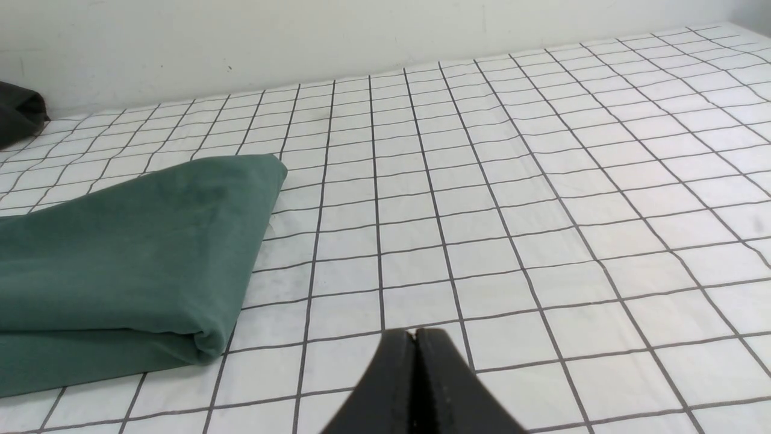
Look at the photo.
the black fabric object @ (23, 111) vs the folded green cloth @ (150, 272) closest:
The folded green cloth
